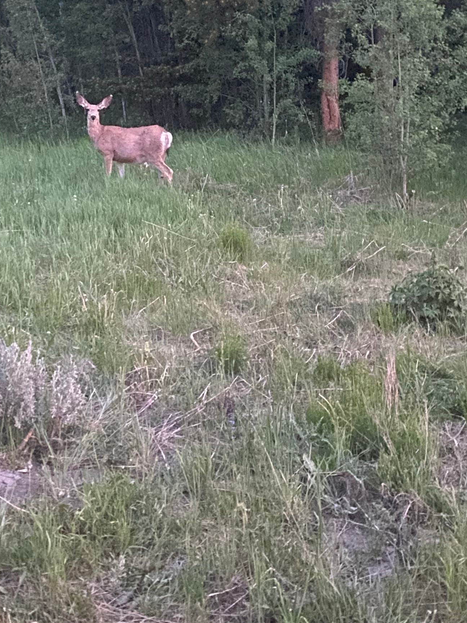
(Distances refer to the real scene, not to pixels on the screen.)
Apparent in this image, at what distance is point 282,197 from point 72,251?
3.17m

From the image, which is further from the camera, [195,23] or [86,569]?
[195,23]

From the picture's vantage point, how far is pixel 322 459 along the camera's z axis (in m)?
4.04

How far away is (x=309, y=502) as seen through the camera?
374 centimetres

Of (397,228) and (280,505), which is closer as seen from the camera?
(280,505)

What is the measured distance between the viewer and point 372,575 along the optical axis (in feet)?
10.8

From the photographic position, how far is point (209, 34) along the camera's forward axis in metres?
15.8

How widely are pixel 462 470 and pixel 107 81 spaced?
15.8m

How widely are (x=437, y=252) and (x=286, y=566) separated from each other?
5.02 m

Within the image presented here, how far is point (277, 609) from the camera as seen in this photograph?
308 centimetres

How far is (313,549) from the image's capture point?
3370mm

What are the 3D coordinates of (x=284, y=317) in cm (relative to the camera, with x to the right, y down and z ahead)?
(30, 3, 599)

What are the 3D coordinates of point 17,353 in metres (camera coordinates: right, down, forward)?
(-0.97, 0.19, 4.43)

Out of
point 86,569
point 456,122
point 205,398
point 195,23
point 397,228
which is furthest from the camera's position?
point 195,23

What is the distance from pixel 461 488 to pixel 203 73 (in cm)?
1523

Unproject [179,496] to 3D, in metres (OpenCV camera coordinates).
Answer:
(-0.21, 0.68, 3.77)

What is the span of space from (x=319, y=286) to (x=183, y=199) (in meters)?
3.18

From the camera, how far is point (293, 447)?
4.15m

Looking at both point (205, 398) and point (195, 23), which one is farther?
point (195, 23)

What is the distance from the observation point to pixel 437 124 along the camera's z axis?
10107mm

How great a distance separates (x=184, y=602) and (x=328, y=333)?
110 inches

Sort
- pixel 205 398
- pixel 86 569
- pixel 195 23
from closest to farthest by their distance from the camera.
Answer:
1. pixel 86 569
2. pixel 205 398
3. pixel 195 23

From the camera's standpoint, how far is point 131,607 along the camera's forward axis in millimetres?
3161
